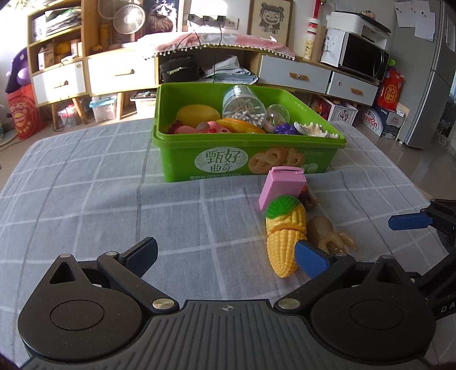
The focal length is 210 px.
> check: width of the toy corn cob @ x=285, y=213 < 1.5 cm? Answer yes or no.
No.
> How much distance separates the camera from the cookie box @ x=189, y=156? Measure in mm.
About 219 mm.
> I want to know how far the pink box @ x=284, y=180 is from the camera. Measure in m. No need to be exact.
About 0.20 m.
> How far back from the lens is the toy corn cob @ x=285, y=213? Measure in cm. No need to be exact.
About 18 cm.
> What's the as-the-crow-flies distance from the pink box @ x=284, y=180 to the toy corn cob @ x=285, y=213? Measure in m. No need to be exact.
About 0.04 m.
